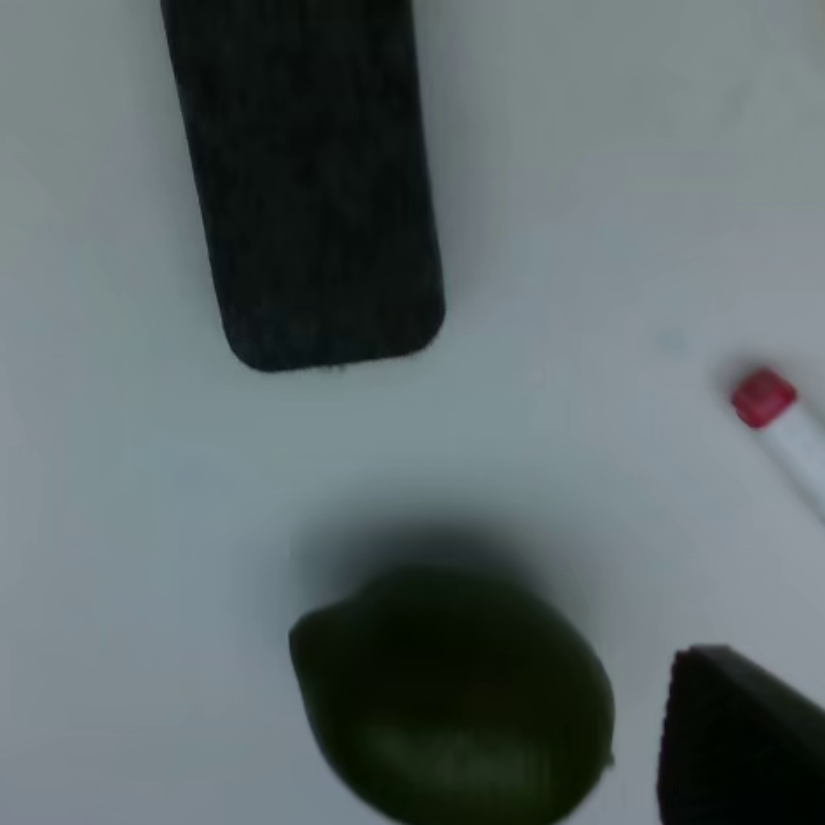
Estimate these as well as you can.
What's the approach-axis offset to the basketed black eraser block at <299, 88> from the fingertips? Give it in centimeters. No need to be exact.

14 cm.

